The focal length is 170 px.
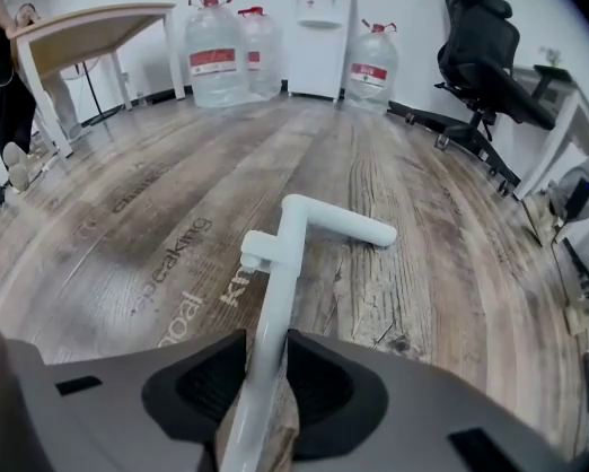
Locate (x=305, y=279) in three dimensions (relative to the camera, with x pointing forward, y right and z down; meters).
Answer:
(0.149, 0.010, 0.038)

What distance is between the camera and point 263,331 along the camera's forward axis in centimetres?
9.7

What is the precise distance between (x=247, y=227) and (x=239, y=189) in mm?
74

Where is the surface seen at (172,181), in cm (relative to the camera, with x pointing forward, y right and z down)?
(22.6, -19.2, -9.2)

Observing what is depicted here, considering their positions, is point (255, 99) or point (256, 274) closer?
point (256, 274)

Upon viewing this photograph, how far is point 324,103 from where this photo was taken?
784 mm

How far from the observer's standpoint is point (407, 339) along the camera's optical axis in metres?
0.123

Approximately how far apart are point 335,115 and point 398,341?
72.6 cm

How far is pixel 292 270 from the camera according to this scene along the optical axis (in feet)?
0.382

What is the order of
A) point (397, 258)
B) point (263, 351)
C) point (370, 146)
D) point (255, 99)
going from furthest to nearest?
point (255, 99) > point (370, 146) > point (397, 258) > point (263, 351)

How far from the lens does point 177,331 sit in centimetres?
10.3

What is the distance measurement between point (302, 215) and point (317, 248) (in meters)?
0.042

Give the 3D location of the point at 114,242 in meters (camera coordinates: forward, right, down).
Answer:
(0.142, -0.219, 0.004)

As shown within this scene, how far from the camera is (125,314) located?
0.099m

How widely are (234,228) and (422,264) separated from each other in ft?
0.718

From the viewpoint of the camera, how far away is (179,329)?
0.343 ft

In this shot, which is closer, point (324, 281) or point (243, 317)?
point (243, 317)

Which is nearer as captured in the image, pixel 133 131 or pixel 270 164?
pixel 270 164

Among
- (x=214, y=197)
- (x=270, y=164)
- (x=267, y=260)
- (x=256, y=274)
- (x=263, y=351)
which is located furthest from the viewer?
(x=270, y=164)

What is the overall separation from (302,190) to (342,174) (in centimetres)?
9.0

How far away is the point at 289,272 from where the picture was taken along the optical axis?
0.115 meters

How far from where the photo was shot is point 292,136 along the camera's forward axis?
1.236ft

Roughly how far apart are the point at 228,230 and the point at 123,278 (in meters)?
0.124
